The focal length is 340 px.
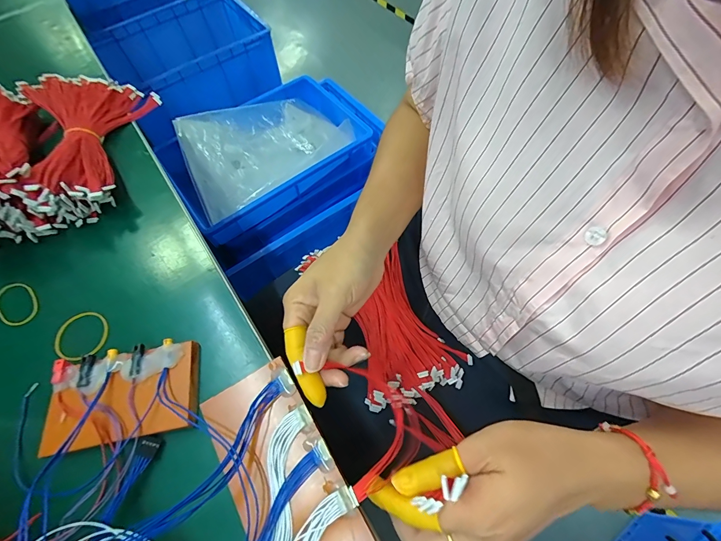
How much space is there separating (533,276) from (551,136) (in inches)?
3.80

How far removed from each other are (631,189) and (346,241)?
0.688 ft

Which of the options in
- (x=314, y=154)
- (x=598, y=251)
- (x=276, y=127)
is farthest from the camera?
(x=276, y=127)

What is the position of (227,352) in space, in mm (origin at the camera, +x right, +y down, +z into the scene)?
(-119, 74, 307)

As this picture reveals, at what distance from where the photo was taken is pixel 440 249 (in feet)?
1.178

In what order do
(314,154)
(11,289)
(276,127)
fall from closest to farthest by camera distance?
(11,289) → (314,154) → (276,127)

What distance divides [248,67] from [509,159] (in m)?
1.134

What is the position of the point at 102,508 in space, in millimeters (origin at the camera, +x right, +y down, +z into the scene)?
(-185, 171, 246)

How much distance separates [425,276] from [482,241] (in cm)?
16.2

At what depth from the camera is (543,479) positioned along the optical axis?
216 mm

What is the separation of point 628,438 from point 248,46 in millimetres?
1280

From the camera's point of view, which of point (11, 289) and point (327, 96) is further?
point (327, 96)

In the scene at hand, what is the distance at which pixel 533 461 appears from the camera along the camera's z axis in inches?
8.76

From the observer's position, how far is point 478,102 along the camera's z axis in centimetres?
25.2

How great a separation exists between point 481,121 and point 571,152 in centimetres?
6.7

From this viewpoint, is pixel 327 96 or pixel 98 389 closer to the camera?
pixel 98 389

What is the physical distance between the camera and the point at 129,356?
0.302m

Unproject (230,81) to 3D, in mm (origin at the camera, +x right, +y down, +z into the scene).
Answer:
(-414, -602, 1091)

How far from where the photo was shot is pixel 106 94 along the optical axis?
456mm

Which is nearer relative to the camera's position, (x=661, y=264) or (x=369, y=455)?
(x=661, y=264)

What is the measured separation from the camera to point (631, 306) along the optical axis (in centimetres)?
21.0

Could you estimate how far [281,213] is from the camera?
766 mm

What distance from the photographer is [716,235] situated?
0.185 meters
